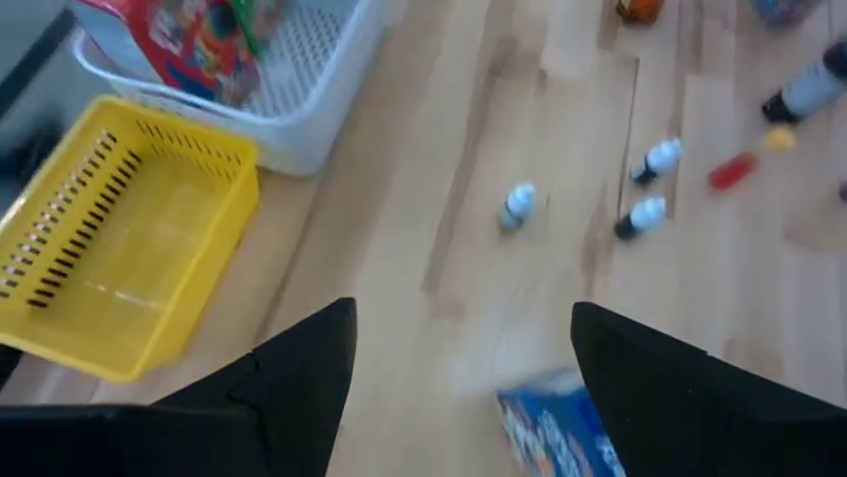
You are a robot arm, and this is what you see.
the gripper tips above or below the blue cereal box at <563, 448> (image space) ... Above
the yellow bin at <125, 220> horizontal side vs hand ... Left
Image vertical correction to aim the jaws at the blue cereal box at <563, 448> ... Down
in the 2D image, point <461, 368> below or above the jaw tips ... Below
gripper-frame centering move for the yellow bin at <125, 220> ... Left 22 centimetres, down 3 centimetres
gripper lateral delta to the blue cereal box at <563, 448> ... Right 5 centimetres
